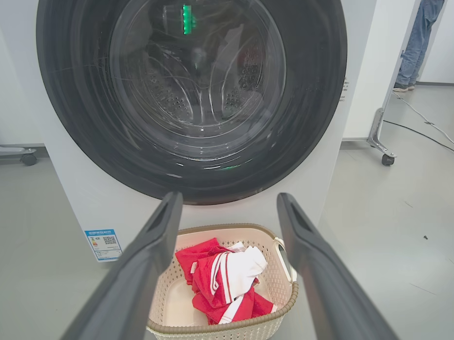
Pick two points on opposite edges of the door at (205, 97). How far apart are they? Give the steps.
Real span ≈ 47.0 cm
Edge pixels: (49, 97), (339, 97)
Span in pixels = 339 − 49 = 290 px
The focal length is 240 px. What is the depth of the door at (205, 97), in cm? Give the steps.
Distance from the camera = focal length × real span / span in pixels = 240 × 47.0 / 290 = 38.9 cm
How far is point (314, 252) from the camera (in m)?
0.073
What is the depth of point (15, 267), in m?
0.627
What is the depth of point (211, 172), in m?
0.480
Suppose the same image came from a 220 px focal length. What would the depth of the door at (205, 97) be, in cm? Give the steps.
Distance from the camera = focal length × real span / span in pixels = 220 × 47.0 / 290 = 35.7 cm
